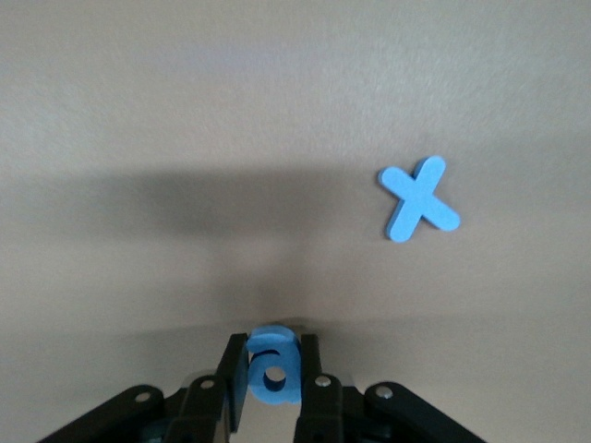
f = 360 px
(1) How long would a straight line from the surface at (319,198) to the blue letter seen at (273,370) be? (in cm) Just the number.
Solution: 8.3
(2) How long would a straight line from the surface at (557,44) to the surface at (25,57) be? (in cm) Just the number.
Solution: 21.0
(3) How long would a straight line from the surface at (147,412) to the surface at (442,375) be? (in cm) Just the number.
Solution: 12.7
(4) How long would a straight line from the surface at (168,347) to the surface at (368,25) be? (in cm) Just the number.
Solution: 16.4
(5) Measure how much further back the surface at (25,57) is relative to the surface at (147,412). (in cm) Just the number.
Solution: 4.2
